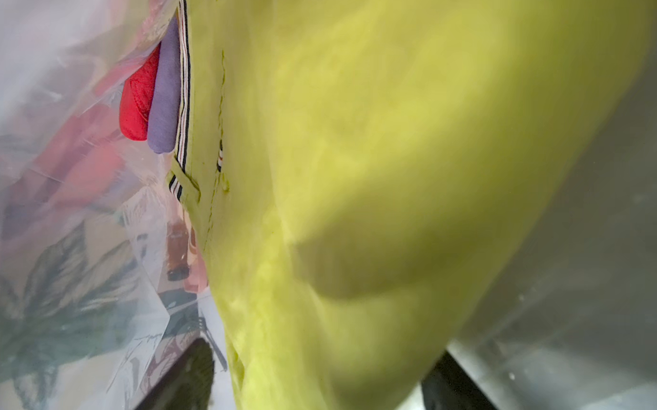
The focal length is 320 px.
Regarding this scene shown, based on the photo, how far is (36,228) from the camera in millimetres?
611

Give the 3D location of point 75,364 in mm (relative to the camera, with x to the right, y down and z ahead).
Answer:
(-471, 273, 602)

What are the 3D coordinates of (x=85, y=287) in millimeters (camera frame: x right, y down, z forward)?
(-484, 150, 631)

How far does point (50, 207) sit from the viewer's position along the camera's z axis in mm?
628

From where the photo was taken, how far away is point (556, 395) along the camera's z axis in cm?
8.8

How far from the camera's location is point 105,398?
2.016 ft

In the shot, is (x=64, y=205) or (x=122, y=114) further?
(x=64, y=205)

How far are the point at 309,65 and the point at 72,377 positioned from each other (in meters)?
0.764

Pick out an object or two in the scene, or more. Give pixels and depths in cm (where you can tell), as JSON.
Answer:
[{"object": "bright yellow trousers", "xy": [395, 109]}, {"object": "red trousers", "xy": [138, 104], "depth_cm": 37.5}]

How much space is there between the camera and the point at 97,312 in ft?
2.075

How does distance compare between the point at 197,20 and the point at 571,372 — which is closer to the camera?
the point at 571,372

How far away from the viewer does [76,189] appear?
0.654 meters

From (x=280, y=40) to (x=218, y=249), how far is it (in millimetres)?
128

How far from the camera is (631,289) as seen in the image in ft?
0.234

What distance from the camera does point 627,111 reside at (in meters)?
0.067

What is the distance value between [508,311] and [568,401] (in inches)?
0.81

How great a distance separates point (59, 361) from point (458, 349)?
754 mm

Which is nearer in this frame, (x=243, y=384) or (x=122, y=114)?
(x=243, y=384)
